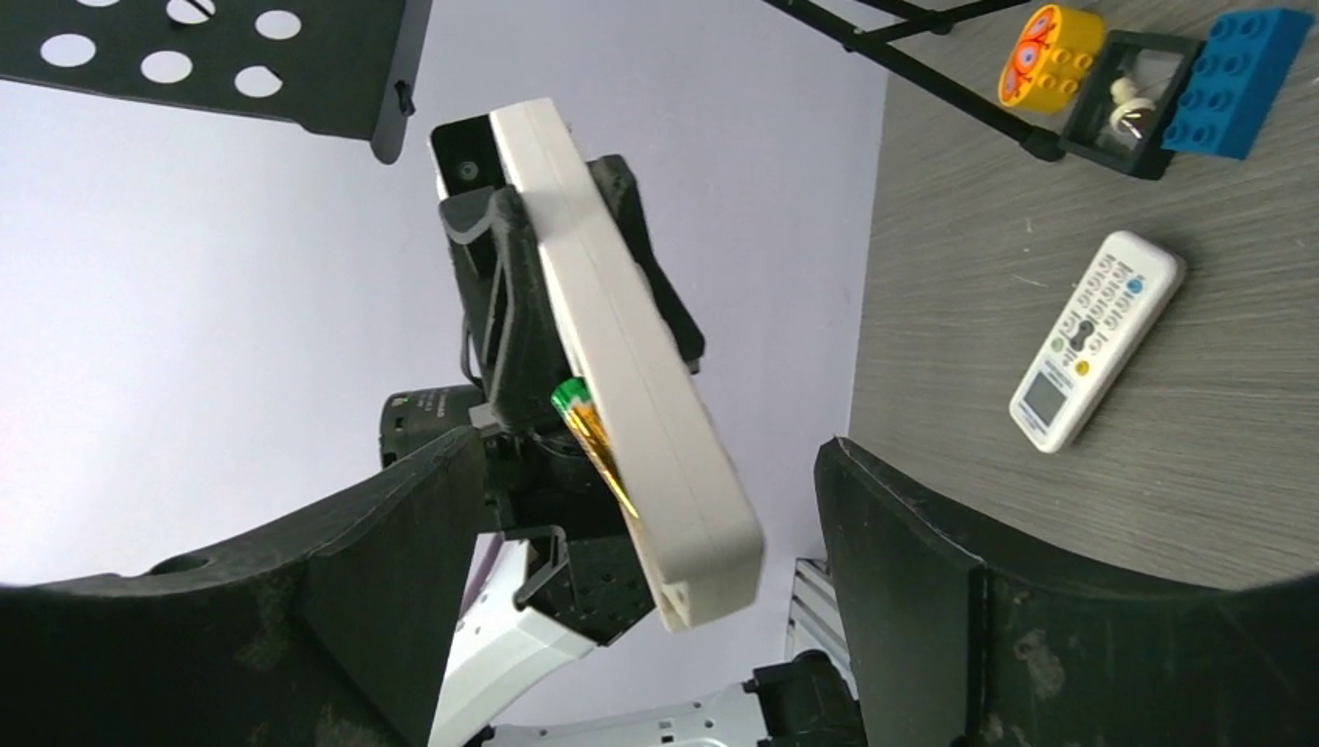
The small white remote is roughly 46 mm across.
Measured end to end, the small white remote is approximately 130 mm.
